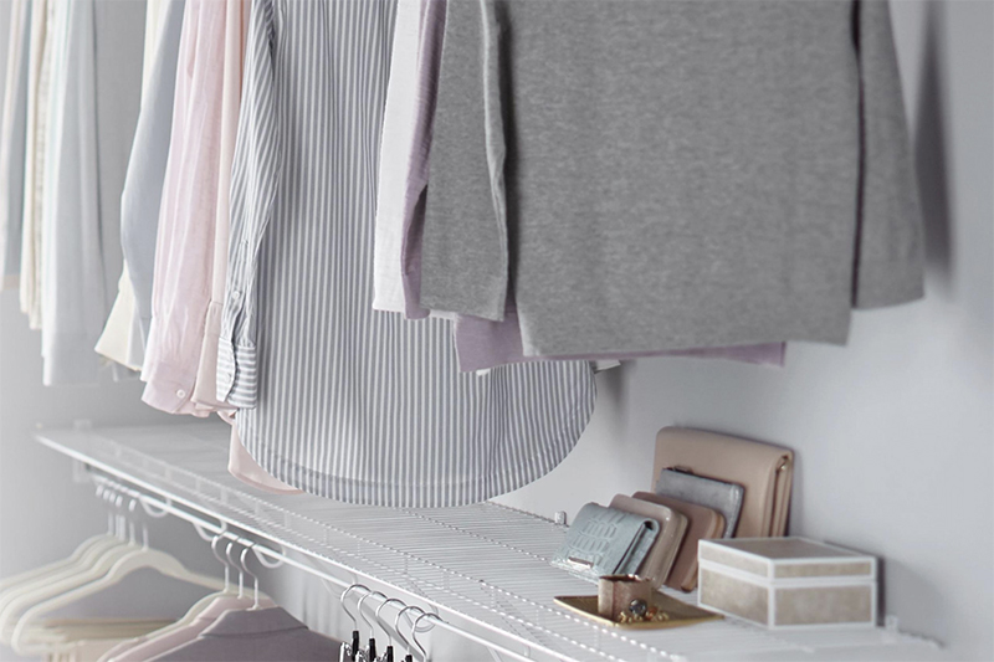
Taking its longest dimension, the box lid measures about 0.6 feet.
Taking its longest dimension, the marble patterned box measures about 0.6 feet.
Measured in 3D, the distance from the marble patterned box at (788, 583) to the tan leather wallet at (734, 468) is 0.7 feet.
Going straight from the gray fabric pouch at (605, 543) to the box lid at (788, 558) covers 0.9 feet.
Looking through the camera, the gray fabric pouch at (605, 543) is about 6.4 feet away.
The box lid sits 5.7 feet from the camera.
